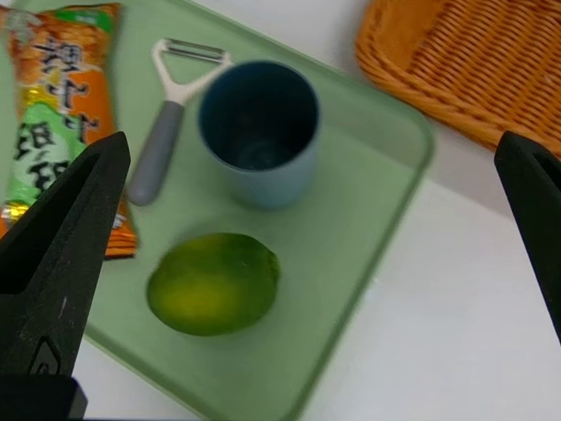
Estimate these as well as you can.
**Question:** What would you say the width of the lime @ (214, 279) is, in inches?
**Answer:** I'd put it at 3.2 in.

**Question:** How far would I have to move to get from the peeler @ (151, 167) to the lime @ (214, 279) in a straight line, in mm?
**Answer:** About 111 mm apart.

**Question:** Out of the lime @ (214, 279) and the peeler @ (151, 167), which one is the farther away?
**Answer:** The peeler is deeper.

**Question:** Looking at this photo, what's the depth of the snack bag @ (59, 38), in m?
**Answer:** That's 0.351 m.

